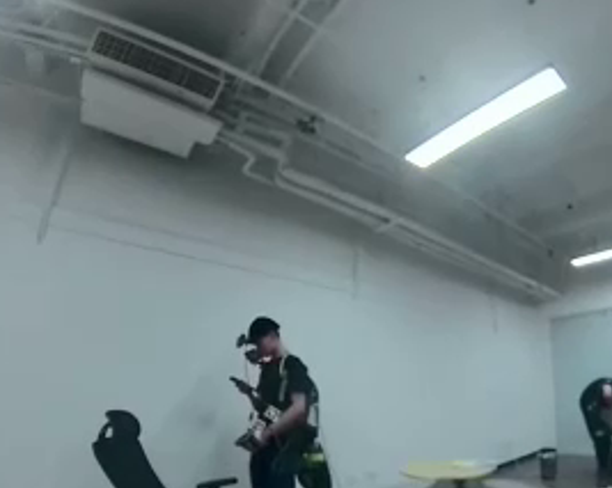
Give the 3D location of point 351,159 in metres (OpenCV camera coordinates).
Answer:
(0.351, -0.703, 2.941)

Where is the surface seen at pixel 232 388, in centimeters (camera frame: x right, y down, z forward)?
(-55.5, 97.1, 241.9)

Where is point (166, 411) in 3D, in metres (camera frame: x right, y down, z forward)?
(-0.959, 1.010, 2.193)

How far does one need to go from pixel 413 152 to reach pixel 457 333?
2.278 m

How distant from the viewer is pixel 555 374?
3882 millimetres

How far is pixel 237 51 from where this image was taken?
2.297 metres

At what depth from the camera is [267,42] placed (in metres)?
2.211

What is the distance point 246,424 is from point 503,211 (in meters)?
3.796

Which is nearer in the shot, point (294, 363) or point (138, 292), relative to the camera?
point (294, 363)

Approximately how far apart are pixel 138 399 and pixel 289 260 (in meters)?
1.485

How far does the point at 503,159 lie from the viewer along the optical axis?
3.154 meters

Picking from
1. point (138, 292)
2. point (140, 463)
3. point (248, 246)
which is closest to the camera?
point (140, 463)

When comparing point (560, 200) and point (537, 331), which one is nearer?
point (560, 200)

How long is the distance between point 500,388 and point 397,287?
1984 mm

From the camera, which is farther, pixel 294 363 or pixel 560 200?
pixel 560 200

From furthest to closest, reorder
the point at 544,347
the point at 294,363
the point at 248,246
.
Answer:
1. the point at 544,347
2. the point at 248,246
3. the point at 294,363

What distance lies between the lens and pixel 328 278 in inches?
120.64

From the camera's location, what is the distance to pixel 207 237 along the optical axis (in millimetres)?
2718

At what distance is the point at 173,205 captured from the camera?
2675mm

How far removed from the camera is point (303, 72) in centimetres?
269.5

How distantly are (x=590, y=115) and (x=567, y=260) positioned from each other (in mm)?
1931

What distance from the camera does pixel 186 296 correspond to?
2.515m

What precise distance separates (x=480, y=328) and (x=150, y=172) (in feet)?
11.957
